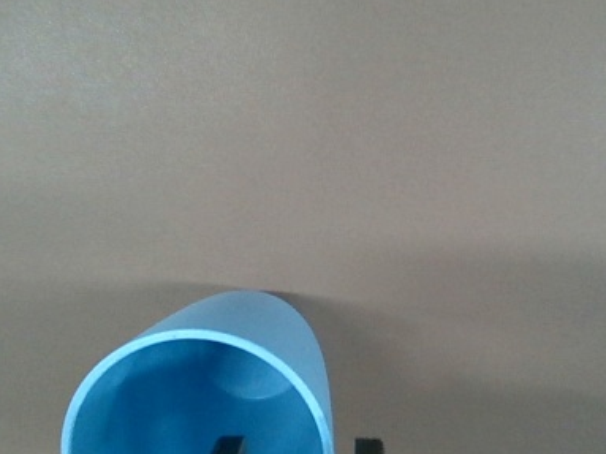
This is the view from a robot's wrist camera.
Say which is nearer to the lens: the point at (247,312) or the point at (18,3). the point at (247,312)
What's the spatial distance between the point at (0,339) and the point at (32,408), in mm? 36 mm
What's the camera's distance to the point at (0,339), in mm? 288 mm
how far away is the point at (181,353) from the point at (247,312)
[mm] 61 mm
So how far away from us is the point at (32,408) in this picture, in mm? 291 mm
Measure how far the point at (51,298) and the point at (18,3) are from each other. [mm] 127 mm
